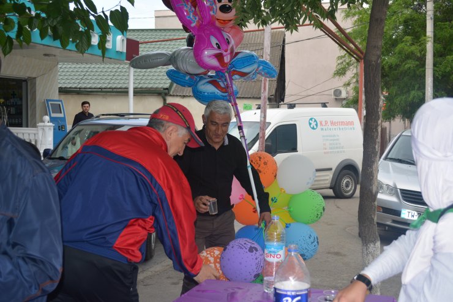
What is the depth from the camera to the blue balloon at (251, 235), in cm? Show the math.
Edge pixels: (235, 233), (264, 244)
Actual size across the view ≈ 27.7 cm
Size in pixels = √((264 − 235)² + (244 − 233)²) = 31 px
Focal length ≈ 550 px
Distance from the camera = focal length × actual size / size in pixels = 550 × 27.7 / 31 = 491.5 cm
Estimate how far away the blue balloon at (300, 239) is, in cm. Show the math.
Edge pixels: (304, 223), (304, 260)
Actual size across the view ≈ 31.8 cm
Size in pixels = 260 − 223 = 37 px
Distance from the camera = focal length × actual size / size in pixels = 550 × 31.8 / 37 = 472.7 cm
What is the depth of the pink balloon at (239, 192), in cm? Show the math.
Edge pixels: (234, 176), (231, 204)
Actual size across the view ≈ 28.0 cm
Size in pixels = √((234 − 231)² + (204 − 176)²) = 28 px
Distance from the camera = focal length × actual size / size in pixels = 550 × 28.0 / 28 = 550.0 cm
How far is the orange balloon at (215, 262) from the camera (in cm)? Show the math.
Edge pixels: (215, 246), (220, 279)
Actual size across the view ≈ 24.1 cm
Size in pixels = √((220 − 215)² + (279 − 246)²) = 33 px
Distance from the camera = focal length × actual size / size in pixels = 550 × 24.1 / 33 = 401.7 cm
